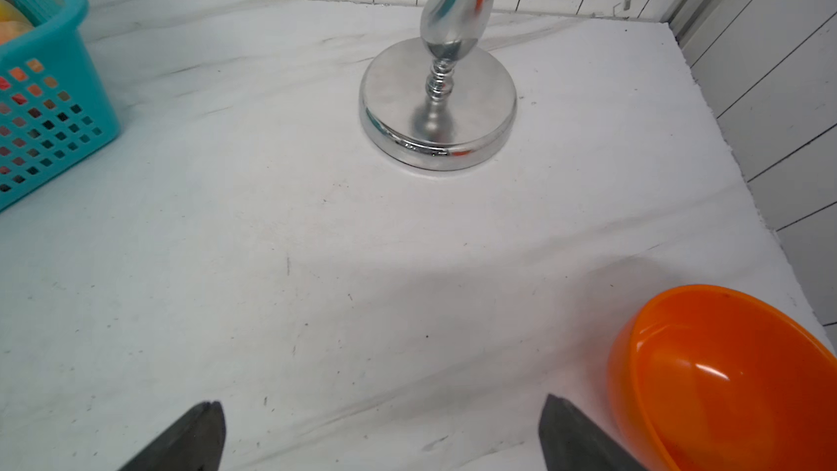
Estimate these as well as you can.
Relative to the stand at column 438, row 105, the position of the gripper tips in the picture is lower.
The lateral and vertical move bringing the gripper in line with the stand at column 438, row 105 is 5.0 centimetres right and 4.9 centimetres up.
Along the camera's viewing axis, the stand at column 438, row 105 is 29.4 centimetres out.
